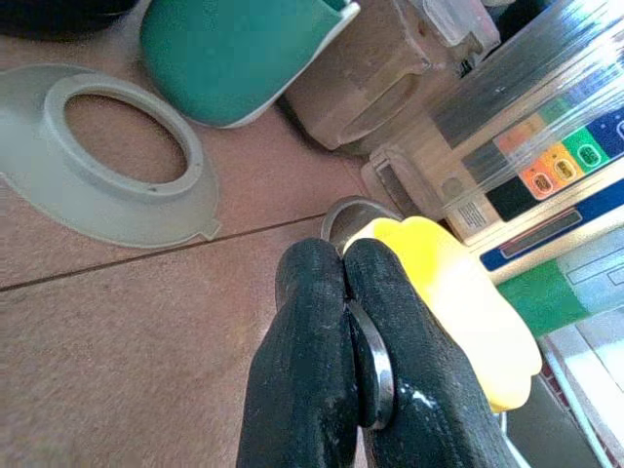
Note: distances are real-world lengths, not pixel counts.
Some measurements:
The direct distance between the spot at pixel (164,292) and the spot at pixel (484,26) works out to 25.6 cm.
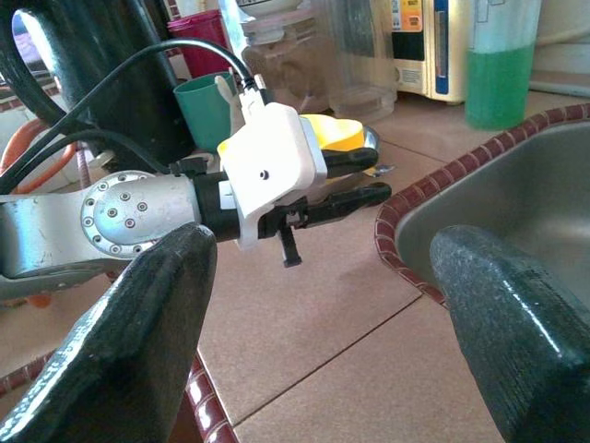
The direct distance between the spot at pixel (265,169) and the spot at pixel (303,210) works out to 5.7 cm.
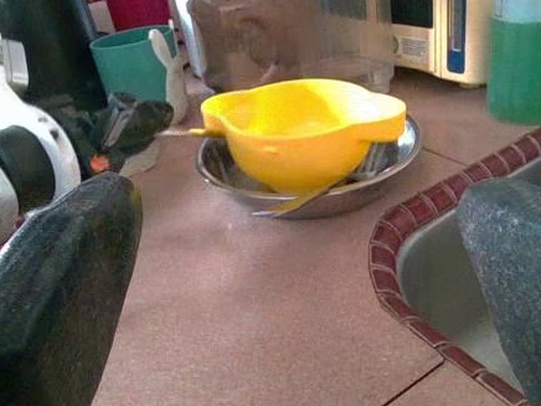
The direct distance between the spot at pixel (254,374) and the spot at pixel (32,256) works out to 18.3 cm.
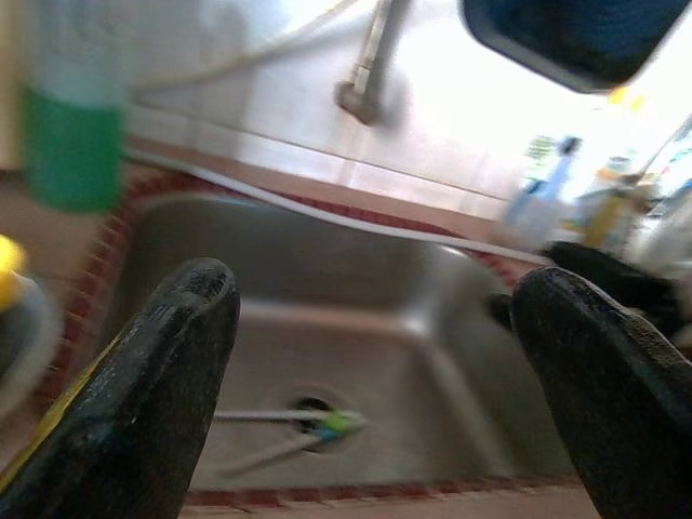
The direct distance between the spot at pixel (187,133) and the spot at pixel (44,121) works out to 21.0 cm.
